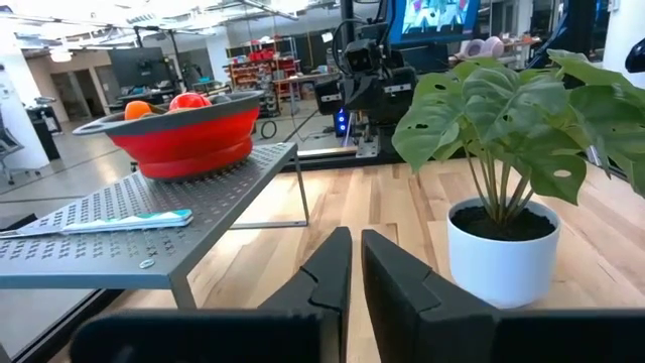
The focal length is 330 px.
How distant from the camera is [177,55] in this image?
3606 millimetres

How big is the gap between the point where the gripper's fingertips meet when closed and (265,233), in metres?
0.392

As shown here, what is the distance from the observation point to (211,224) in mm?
282

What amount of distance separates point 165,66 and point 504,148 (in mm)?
4097

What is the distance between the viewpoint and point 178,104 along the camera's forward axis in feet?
1.491

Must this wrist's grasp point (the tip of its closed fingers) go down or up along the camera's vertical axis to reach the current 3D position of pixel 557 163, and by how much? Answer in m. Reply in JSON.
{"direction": "up", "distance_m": 0.037}

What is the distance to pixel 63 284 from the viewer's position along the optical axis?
9.20 inches

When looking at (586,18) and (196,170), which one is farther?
(586,18)

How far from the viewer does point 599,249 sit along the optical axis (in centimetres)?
37.0

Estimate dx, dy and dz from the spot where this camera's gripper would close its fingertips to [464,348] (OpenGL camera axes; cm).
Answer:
(0.8, -0.3, 6.7)

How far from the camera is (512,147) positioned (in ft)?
0.922

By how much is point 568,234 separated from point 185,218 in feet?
1.456

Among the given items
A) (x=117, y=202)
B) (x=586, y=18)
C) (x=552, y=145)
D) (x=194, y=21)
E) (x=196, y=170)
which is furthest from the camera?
(x=194, y=21)

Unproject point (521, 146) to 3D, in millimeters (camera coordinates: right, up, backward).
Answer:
(170, 33, -281)

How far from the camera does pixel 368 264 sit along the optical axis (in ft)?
0.303

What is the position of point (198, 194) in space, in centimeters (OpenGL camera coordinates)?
(-14.1, -1.1, -36.0)

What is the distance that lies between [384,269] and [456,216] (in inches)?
11.95

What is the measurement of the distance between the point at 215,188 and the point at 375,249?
319mm

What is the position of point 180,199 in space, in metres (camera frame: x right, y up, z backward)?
(-0.157, -0.016, -0.355)

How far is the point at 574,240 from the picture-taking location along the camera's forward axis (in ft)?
1.282

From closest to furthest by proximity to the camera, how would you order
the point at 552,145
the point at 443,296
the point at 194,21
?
1. the point at 443,296
2. the point at 552,145
3. the point at 194,21

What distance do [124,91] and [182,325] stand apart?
440.7cm

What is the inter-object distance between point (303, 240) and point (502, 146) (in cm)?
27.2

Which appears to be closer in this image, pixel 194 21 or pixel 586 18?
pixel 586 18

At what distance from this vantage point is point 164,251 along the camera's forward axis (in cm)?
24.6

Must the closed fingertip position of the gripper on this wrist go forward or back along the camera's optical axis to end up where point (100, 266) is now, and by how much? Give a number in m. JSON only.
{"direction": "forward", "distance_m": 0.127}

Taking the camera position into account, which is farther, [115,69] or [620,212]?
[115,69]
